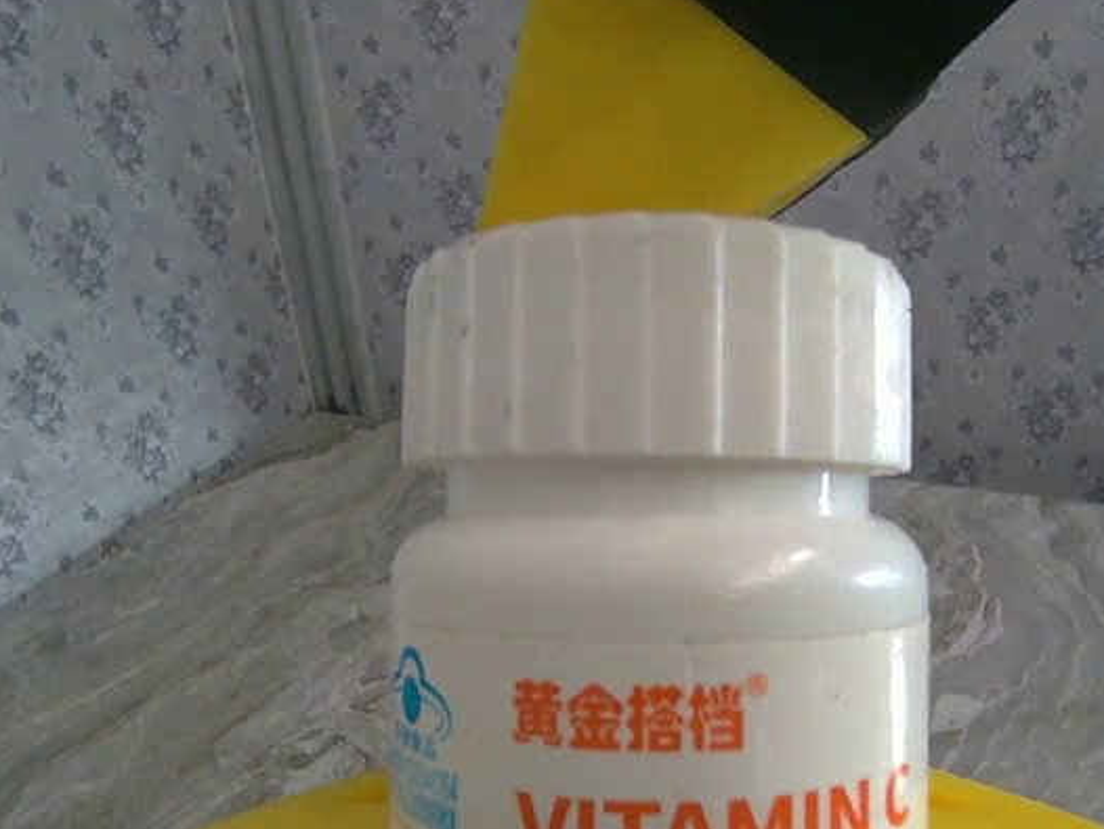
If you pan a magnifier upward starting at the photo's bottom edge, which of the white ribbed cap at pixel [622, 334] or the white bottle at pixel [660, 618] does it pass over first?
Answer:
the white bottle
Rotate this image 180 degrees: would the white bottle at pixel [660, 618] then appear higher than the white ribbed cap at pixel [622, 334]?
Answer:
yes
